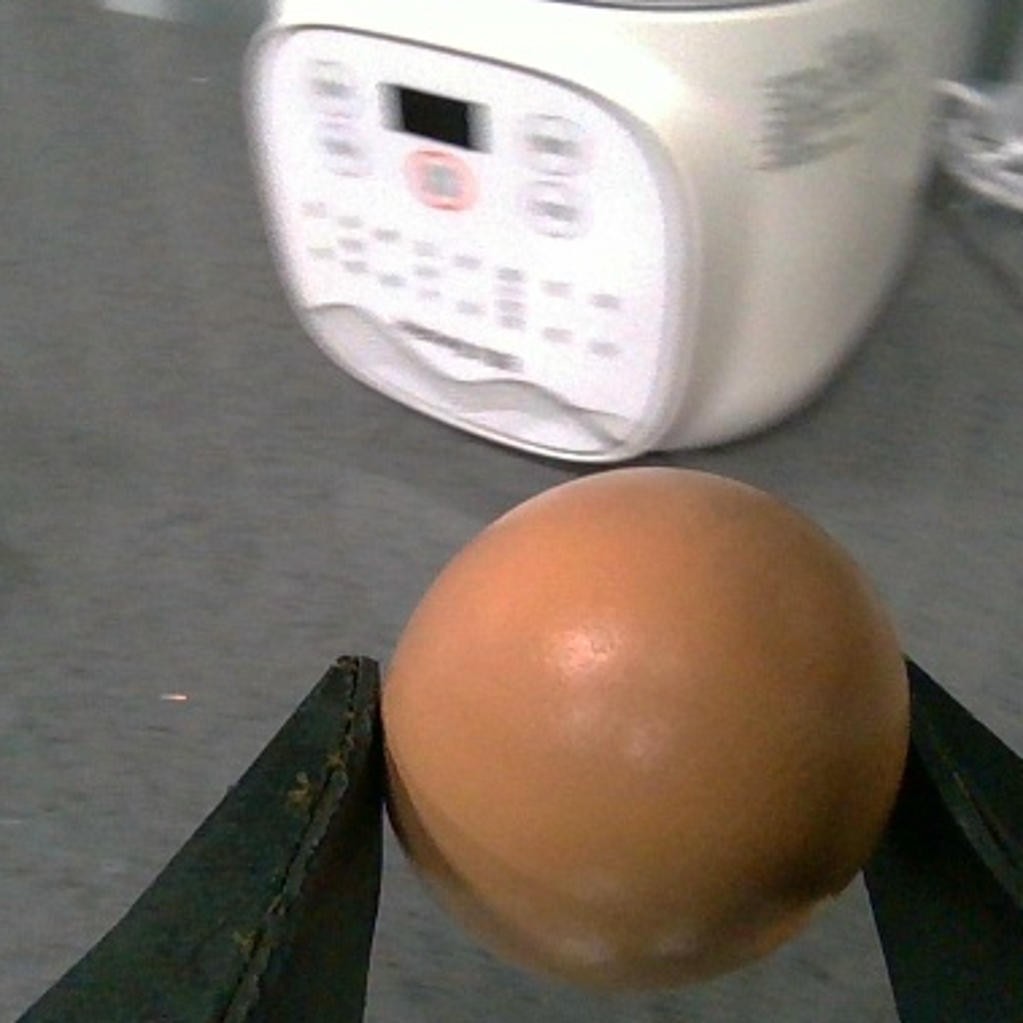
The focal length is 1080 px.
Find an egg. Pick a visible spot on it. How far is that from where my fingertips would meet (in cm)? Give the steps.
Where the fingertips would meet: at (593, 689), depth ≈ 10.0 cm
Egg: at (649, 684), depth ≈ 7.6 cm
Forward = object depth − fingertip depth = 7.6 − 10.0 = -2.4 cm
Right of the fingertips ≈ 0.2 cm
Down from the fingertips ≈ -0.6 cm
Total distance = √(forward² + right² + down²) = √((-2.4)² + 0.2² + (-0.6)²) = 2.5 cm
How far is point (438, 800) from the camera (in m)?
0.081
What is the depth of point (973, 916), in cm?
7.4
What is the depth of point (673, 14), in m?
0.248
